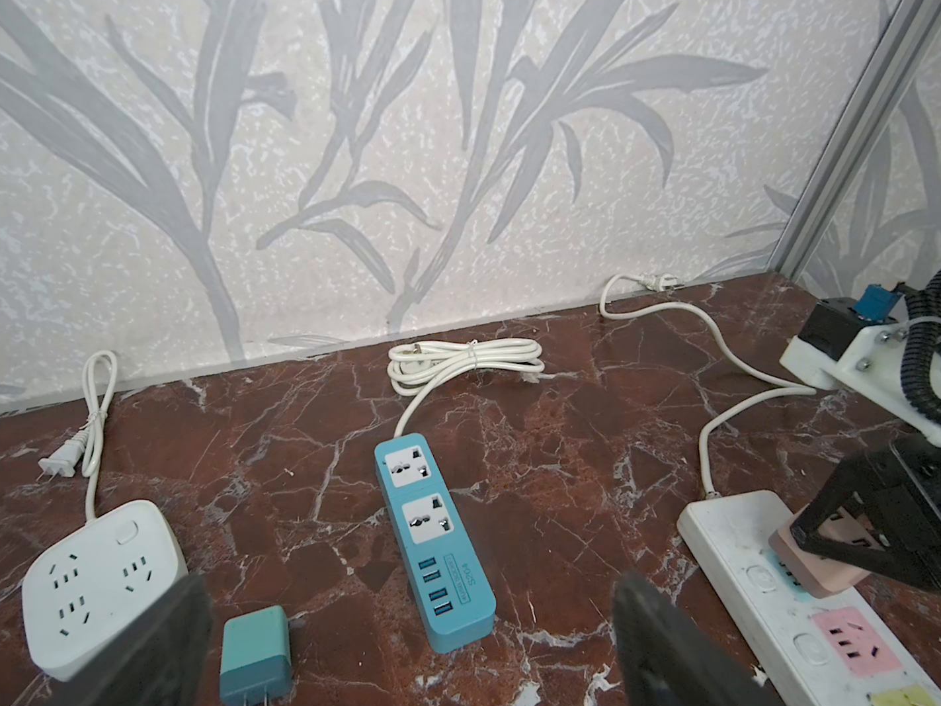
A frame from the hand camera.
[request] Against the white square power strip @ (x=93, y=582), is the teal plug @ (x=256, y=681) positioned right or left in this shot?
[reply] Right.
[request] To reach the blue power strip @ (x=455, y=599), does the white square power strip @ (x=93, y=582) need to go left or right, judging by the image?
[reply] Right.
